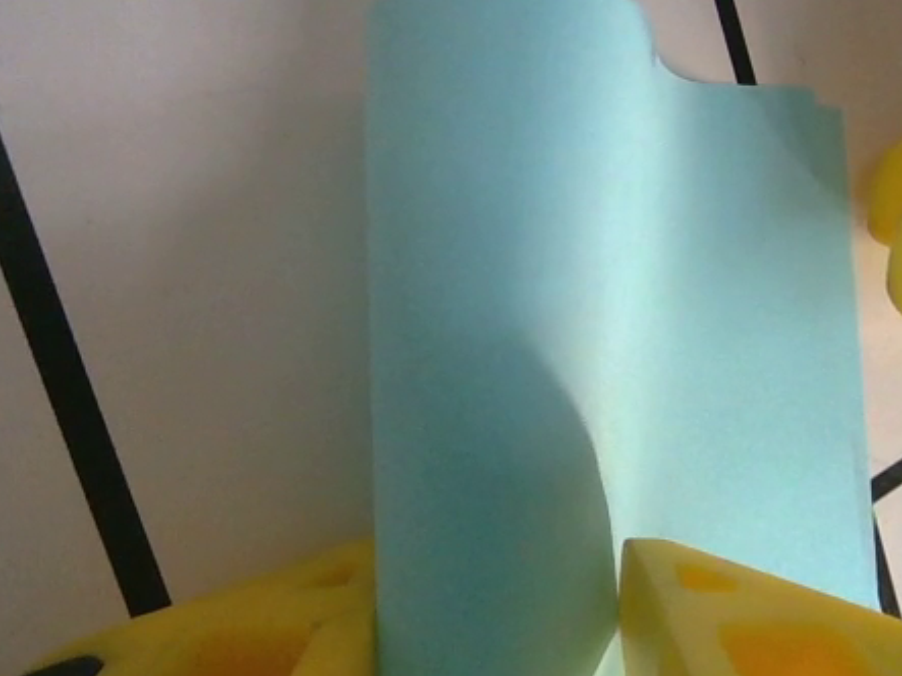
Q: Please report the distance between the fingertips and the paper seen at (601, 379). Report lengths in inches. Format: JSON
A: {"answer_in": 1.1}
